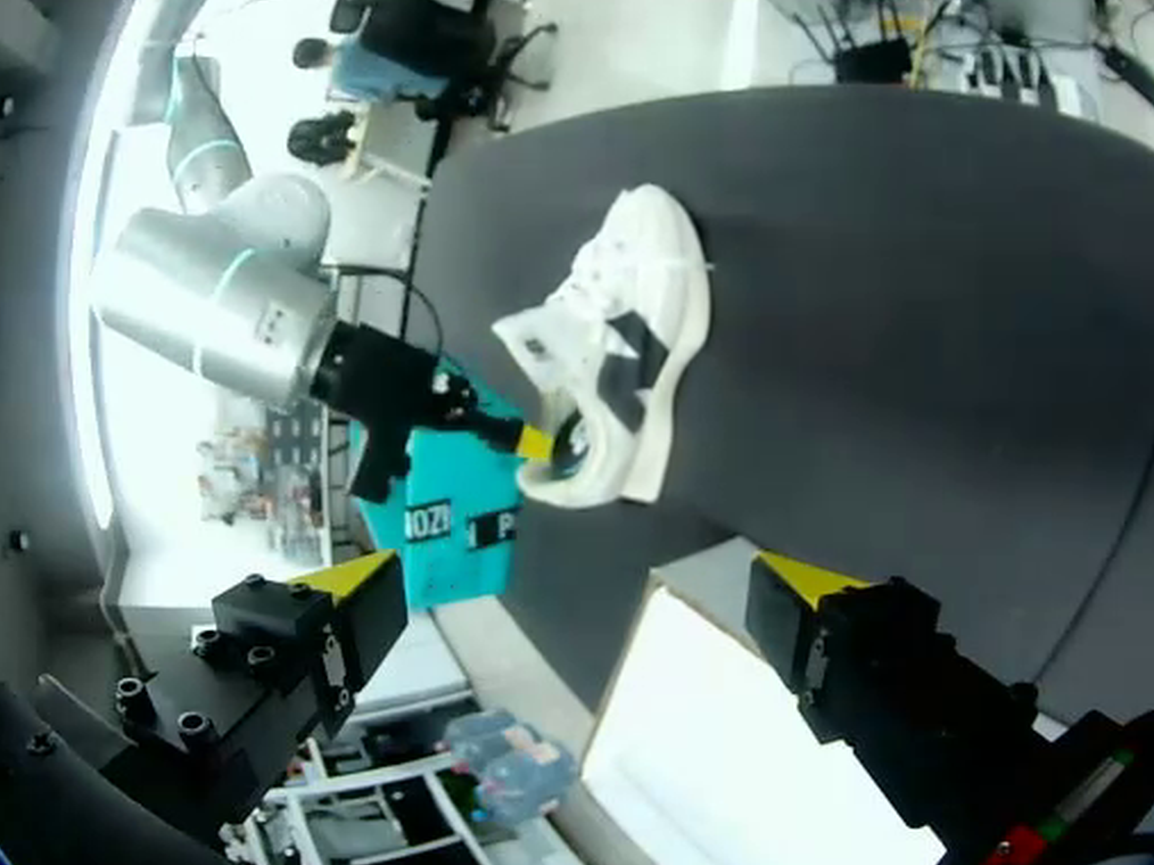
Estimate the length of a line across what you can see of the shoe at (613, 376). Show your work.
Real size ≈ 23.3 cm
Edge pixels: (591, 240), (633, 498)
Apparent size = sqrt((633 - 591)^2 + (498 - 240)^2) = 261 px
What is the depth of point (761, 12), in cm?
102.8
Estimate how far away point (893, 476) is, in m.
0.261
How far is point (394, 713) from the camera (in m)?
2.268
